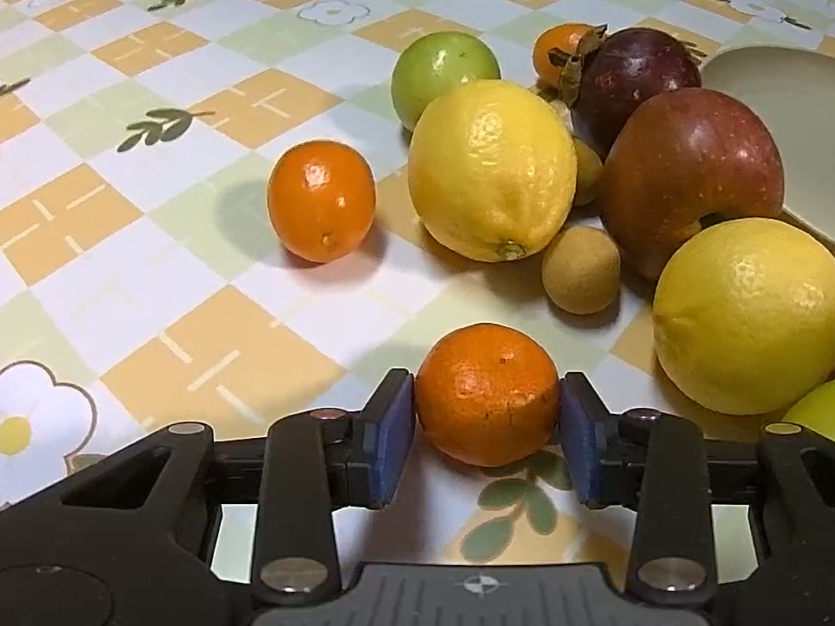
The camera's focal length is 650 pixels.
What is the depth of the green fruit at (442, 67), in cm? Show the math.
Physical size ≈ 4.4 cm
Edge pixels: (392, 98), (483, 43)
Size in pixels = √((483 - 392)² + (98 - 43)²) = 106 px
Distance from the camera = focal length × physical size / size in pixels = 650 × 4.4 / 106 = 27.0 cm
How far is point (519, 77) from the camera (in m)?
0.326
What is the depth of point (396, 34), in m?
0.354
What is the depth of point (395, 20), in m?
0.370
